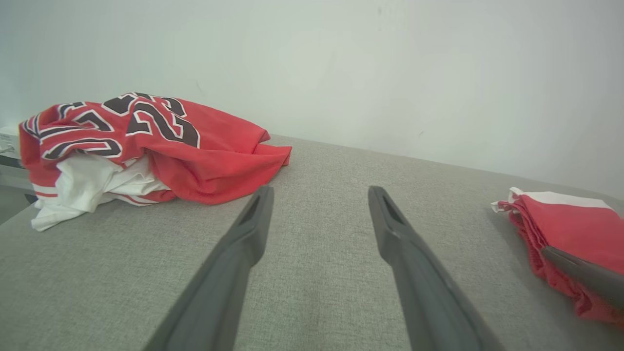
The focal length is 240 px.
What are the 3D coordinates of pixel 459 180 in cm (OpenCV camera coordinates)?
(25.1, -0.6, 39.5)

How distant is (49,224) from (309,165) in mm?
297

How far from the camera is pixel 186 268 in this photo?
0.649 feet

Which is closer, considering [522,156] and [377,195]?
[377,195]

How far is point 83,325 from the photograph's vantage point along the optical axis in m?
0.154

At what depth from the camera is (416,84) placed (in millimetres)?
556

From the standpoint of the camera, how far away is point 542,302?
21.4 cm

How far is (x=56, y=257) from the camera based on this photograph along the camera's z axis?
0.192 metres

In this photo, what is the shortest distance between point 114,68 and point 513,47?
955mm

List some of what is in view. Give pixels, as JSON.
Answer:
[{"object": "folded garment", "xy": [575, 229]}]

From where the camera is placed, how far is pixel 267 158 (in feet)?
0.937

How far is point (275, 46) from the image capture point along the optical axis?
0.533m

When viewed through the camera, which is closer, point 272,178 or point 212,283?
point 212,283

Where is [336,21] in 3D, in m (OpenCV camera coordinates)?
(0.053, -0.352, 0.502)

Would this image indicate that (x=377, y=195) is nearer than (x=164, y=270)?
Yes

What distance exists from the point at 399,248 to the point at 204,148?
0.236 metres

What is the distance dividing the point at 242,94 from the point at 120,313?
533 millimetres

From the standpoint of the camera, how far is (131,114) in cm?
21.2
